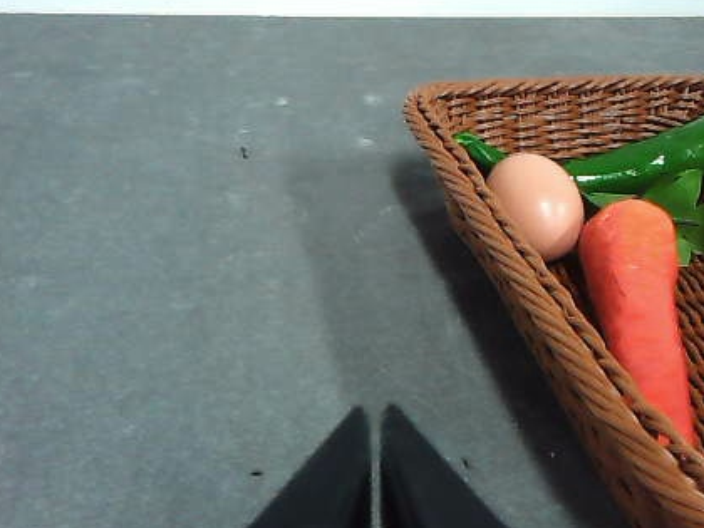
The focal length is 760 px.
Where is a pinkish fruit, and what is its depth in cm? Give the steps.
Pixel: (535, 203)
Edge pixels: (511, 155), (572, 247)
Span in pixels = sqrt((572 - 511)**2 + (247 - 155)**2) = 110 px
True span ~ 5.4 cm
Depth = focal length * true span / span in pixels = 760 * 5.4 / 110 = 37.3 cm
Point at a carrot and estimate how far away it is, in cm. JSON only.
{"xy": [636, 302], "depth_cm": 29.0}
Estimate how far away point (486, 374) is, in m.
0.314
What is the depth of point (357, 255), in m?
0.384
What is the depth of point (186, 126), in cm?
50.0
